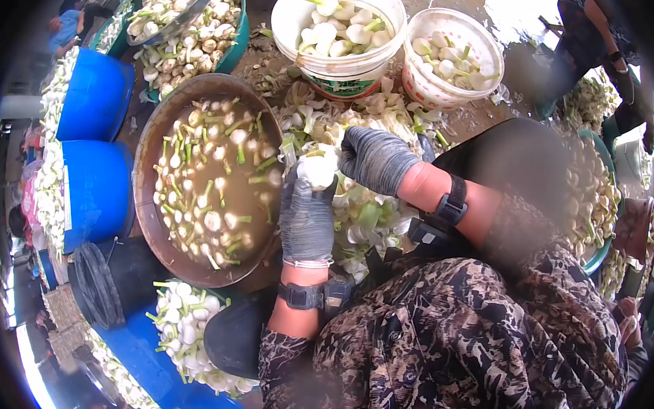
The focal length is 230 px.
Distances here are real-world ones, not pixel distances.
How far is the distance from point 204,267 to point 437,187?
2.389 feet

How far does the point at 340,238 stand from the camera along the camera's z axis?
1.950 feet

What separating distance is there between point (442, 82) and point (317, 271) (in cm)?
45.1

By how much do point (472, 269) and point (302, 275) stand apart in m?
0.218

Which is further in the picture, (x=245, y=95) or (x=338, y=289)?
(x=245, y=95)

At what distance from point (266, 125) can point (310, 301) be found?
47.0cm

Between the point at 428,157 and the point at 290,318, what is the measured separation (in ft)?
1.770

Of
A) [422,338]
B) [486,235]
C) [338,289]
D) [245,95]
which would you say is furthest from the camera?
[245,95]

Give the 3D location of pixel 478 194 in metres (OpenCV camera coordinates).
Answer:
(0.190, -0.014, 0.242)

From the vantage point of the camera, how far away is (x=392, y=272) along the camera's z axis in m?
0.340

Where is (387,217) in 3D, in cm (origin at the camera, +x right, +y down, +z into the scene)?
(14.7, 3.1, 54.9)

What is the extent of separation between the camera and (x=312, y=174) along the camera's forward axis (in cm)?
29.5

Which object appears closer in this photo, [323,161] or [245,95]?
[323,161]

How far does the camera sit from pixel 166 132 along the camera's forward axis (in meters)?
0.645

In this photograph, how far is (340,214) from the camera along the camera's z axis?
0.561 m

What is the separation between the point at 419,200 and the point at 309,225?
14.3cm

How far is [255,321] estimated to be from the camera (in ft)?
1.151

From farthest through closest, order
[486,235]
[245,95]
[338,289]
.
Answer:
[245,95], [338,289], [486,235]

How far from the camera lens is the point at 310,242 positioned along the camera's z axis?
29.5 centimetres

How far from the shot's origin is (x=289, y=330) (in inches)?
11.43

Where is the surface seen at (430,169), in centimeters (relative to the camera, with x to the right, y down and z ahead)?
(13.1, -4.5, 26.7)

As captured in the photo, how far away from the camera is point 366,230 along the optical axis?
548 mm
